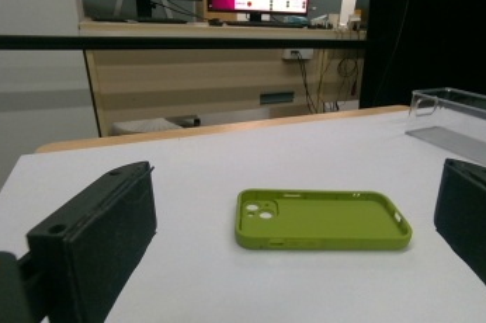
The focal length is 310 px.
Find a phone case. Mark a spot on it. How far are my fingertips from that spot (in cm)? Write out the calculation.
Where the fingertips would meet: at (289, 174), depth ~ 11.4 cm
Phone case: at (285, 219), depth ~ 28.6 cm
Ahead = object depth - fingertip depth = 28.6 - 11.4 = 17.2 cm
Right of the fingertips ~ 1.1 cm
Down from the fingertips ~ 5.4 cm
Straight-line distance = sqrt(ahead**2 + right**2 + down**2) = sqrt(17.2**2 + 1.1**2 + 5.4**2) = 18.1 cm
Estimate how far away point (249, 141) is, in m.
0.47
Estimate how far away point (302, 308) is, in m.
0.20
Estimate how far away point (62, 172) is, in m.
0.36
